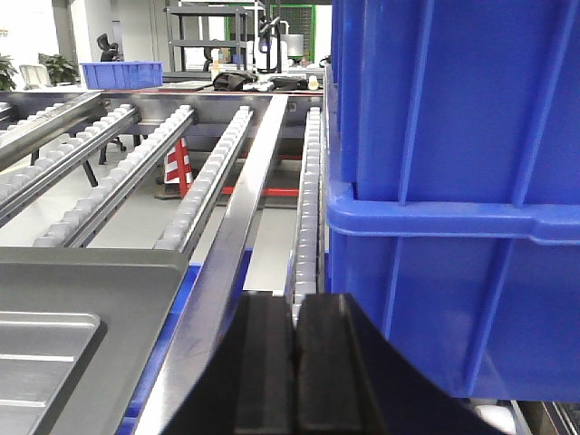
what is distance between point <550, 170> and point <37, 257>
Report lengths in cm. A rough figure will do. Straight line: 48 cm.
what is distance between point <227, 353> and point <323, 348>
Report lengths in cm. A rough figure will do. Straight line: 2 cm.
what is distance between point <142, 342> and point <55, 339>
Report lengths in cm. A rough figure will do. Straight line: 8 cm.
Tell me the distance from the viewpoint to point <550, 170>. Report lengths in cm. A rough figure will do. Around 25 cm.
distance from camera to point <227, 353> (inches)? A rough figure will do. Around 3 in.
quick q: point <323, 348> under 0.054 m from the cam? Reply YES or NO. NO
